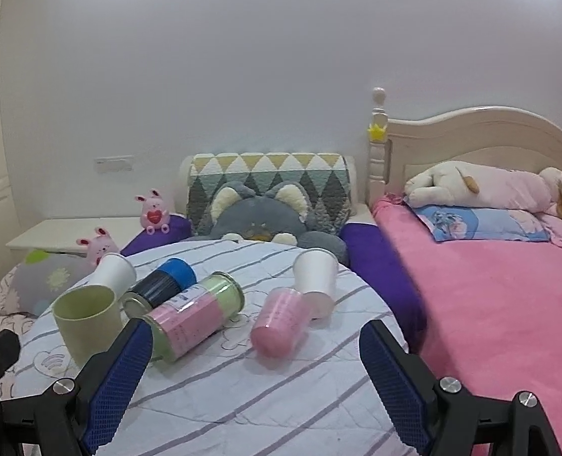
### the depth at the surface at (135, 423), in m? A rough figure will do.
It's 0.24 m away.

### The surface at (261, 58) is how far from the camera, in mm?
Somewhere near 1182 mm.

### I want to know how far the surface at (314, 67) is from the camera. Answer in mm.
It's 1183 mm away.

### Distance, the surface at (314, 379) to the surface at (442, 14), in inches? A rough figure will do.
Best guess: 60 in.

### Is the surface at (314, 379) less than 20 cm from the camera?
nope

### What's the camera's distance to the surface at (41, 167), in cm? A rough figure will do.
Estimated at 141 cm.

